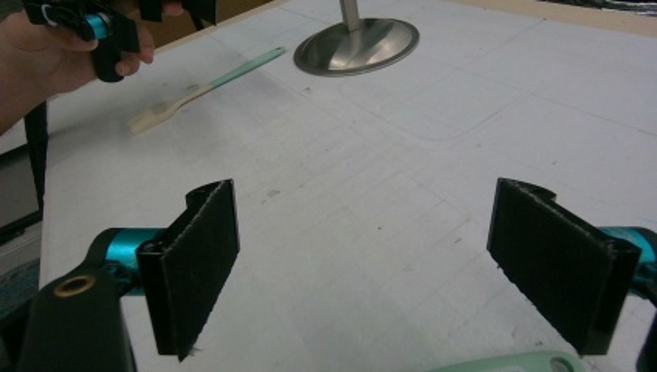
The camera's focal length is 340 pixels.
Operator: between the surface at (182, 115) and the surface at (315, 275) which is further from camera
Robot: The surface at (182, 115)
Operator: Which one is farther, camera-wise: the surface at (453, 20) or the surface at (242, 233)?
Robot: The surface at (453, 20)
Operator: How far off is the surface at (479, 296) from whoever took this picture?
Robot: 162 millimeters
Operator: What's the length of the vector from the surface at (182, 115) to the surface at (171, 25)?
Robot: 1675 millimeters
Operator: From where this photo was taken, how far away is the surface at (171, 25)?
Robot: 1713 millimeters
Operator: Estimate how far from the lens the surface at (132, 140) is.
Robot: 344 millimeters
Operator: Please estimate how far the surface at (453, 20) lies from the surface at (479, 296).
Robot: 350 millimeters
